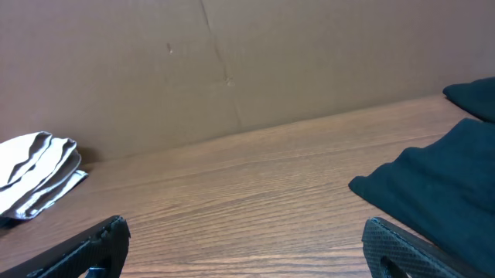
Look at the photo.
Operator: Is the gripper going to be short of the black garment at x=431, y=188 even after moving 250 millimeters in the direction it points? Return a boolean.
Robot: False
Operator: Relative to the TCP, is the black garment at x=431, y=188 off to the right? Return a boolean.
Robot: True
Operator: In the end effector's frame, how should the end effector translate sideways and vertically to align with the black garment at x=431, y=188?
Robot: Right by 241 millimeters; down by 122 millimeters
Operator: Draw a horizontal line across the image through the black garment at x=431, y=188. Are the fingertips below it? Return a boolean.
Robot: True
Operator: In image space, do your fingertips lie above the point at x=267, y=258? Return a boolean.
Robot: True
